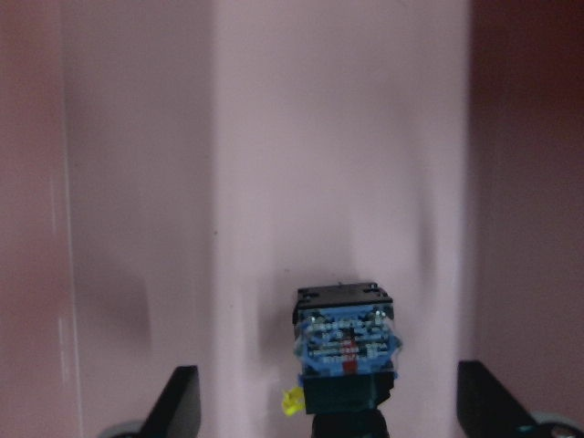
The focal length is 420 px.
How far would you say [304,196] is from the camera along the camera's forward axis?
167 mm

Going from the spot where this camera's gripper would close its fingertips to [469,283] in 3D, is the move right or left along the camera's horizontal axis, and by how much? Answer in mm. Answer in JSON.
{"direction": "right", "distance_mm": 59}

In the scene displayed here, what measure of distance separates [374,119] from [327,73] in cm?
2.5

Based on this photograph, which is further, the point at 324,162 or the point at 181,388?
the point at 324,162

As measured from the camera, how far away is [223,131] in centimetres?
16.4

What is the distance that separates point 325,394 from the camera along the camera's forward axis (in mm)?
143

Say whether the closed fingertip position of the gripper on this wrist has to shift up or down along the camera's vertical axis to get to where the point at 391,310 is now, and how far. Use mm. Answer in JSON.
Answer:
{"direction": "up", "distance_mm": 27}

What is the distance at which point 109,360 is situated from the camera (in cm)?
17.1

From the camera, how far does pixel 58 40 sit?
0.522 ft

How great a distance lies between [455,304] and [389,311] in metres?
0.04

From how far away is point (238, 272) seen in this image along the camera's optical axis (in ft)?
0.56

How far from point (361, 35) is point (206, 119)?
67 mm

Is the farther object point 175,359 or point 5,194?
point 175,359

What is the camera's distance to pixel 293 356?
174 millimetres

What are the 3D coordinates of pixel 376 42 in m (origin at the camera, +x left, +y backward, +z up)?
(-0.032, -0.161, 0.068)

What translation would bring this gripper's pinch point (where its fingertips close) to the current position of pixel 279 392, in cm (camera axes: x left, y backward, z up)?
(1.8, -1.5, -1.4)

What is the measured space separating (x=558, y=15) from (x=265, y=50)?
0.370 ft

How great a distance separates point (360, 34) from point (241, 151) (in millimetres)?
63

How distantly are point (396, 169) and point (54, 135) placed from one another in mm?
132

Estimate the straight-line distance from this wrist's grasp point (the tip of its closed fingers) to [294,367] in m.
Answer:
0.02

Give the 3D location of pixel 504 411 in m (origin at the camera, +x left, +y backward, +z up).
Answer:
(-0.056, -0.113, -0.051)

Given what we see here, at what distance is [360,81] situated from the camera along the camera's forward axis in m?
0.16

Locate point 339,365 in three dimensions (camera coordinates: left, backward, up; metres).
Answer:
(-0.016, -0.142, -0.049)

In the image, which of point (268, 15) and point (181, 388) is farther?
point (268, 15)

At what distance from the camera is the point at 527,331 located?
173 millimetres
